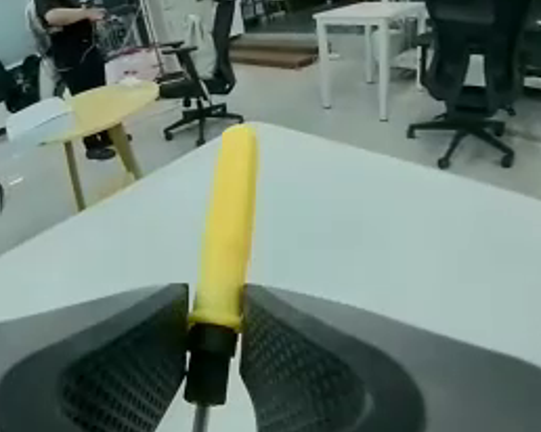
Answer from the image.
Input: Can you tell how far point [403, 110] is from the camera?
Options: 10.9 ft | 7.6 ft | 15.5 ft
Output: 7.6 ft
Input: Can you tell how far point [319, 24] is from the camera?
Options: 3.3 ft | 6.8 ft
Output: 6.8 ft
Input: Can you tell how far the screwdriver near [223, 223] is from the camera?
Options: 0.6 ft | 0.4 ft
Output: 0.4 ft
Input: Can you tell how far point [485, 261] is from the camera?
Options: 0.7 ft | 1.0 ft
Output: 1.0 ft
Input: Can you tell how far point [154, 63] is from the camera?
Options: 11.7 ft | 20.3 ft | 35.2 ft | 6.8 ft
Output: 11.7 ft
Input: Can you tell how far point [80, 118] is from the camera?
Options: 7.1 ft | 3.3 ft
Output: 3.3 ft
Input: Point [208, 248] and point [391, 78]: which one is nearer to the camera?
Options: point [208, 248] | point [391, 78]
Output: point [208, 248]
